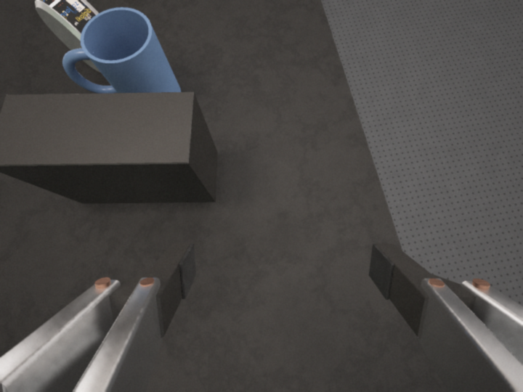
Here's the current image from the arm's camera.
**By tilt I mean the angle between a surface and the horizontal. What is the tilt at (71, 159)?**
0°.

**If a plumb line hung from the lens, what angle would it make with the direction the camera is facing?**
16°.

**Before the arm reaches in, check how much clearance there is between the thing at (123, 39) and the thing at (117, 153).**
4.5 centimetres.

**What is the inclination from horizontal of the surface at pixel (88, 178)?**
90°.

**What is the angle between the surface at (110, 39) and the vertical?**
0°.

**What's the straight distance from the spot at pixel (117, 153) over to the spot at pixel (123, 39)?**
16.9 centimetres.

